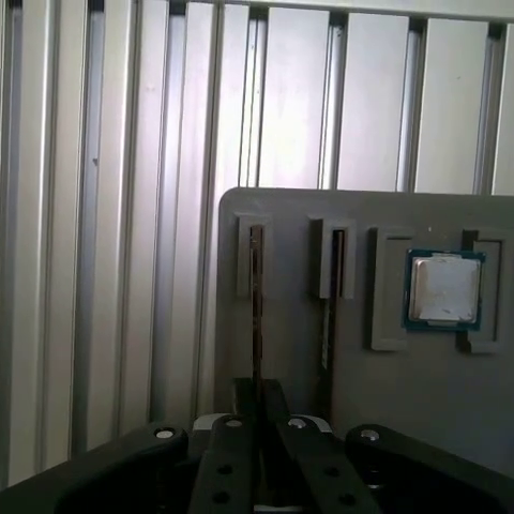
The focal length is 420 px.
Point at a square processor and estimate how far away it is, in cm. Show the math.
Position in the image: (442, 299)
Opposite edges: (442, 329), (445, 252)
Span in pixels = sqrt((445 - 442)^2 + (329 - 252)^2) = 77 px
Actual span: about 3.6 cm
Distance = focal length * actual span / span in pixels = 420 * 3.6 / 77 = 19.6 cm
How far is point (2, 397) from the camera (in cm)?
21.6
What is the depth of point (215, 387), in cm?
21.1
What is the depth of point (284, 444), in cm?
10.4
